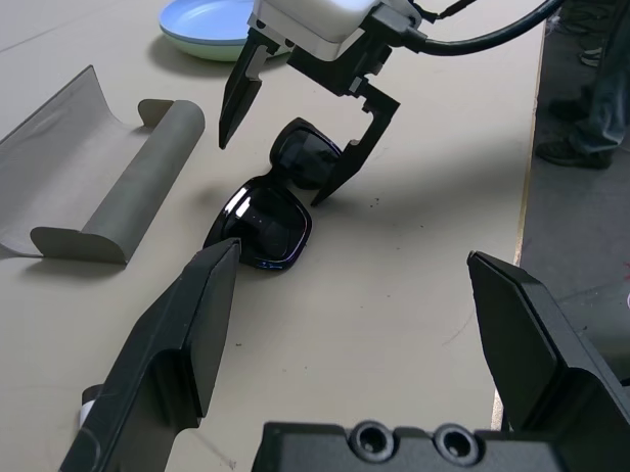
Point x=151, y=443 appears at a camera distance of 7cm.
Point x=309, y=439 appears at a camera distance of 6cm.
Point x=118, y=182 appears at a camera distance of 26cm.
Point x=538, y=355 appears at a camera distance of 8cm.
